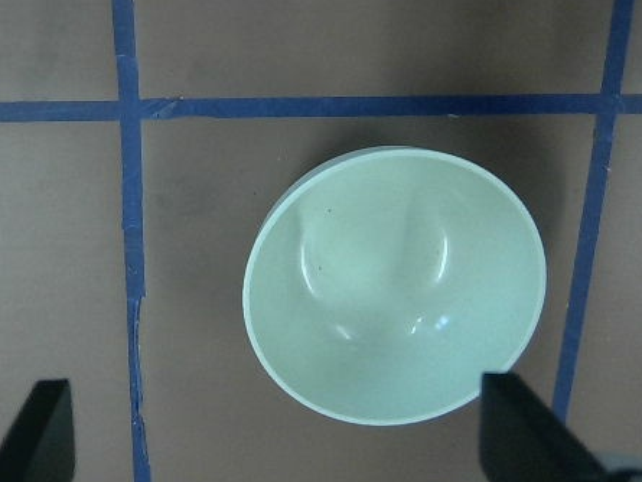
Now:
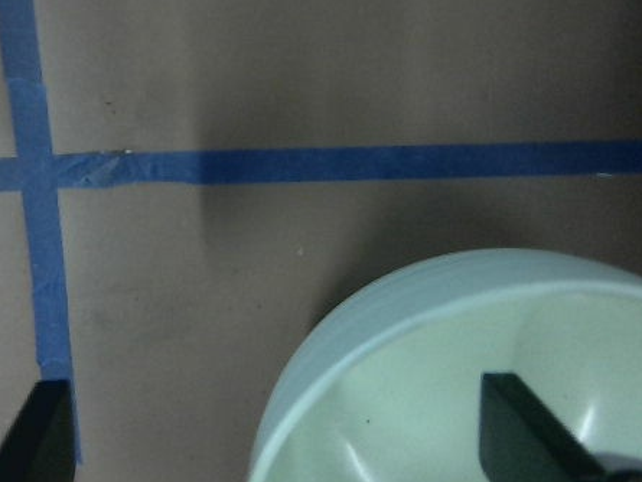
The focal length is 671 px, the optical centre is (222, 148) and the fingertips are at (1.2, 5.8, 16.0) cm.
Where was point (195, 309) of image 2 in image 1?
[217, 195]
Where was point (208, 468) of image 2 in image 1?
[222, 299]
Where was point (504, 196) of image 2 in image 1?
[395, 127]
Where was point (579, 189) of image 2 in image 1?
[438, 123]
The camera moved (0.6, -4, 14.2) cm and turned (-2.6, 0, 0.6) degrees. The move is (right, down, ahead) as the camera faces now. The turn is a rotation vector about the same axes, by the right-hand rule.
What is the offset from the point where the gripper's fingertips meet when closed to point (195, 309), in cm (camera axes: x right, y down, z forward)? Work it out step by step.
Match in image 1: (217, 195)
Lens distortion: small
With the camera's turn undone = (217, 195) rotated by (2.6, 0, -0.6) degrees = (217, 165)
Disparity in y = 165 - 309 = -144 px
Pixels from centre = 165 - 148 = 17 px
Depth = (focal length * move down - pixels from centre * move ahead) / disparity = (671 * (-4) - 17 * 14.2) / (-144) = (-2684 - 241.4) / (-144) = -2925.4 / (-144) = 20.3 cm
Right of the camera = (x - centre x) * depth / focal length = (195 - 222) * 20.3 / 671 = -0.8 cm
Down from the camera = (y - centre y) * depth / focal length = (309 - 148) * 20.3 / 671 = 4.9 cm
From the fingertips = (right, down, depth) - fingertips = (-0.8, 4.9, 20.3) - (1.2, 5.8, 16.0) = (-2.0, -0.9, 4.3) cm
Between the fingers? no
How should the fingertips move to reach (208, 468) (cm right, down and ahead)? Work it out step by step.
Match in image 1: (222, 299)
Lens distortion: small
With the camera's turn undone = (222, 299) rotated by (2.6, 0, -0.6) degrees = (223, 267)
Disparity in y = 267 - 468 = -201 px
Pixels from centre = 267 - 148 = 119 px
Depth = (focal length * move down - pixels from centre * move ahead) / disparity = (671 * (-4) - 119 * 14.2) / (-201) = (-2684 - 1689.8) / (-201) = -4373.8 / (-201) = 21.8 cm
Right of the camera = (x - centre x) * depth / focal length = (208 - 222) * 21.8 / 671 = -0.5 cm
Down from the camera = (y - centre y) * depth / focal length = (468 - 148) * 21.8 / 671 = 10.4 cm
From the fingertips = (right, down, depth) - fingertips = (-0.5, 10.4, 21.8) - (1.2, 5.8, 16.0) = (-1.7, 4.6, 5.8) cm
Between the fingers? no
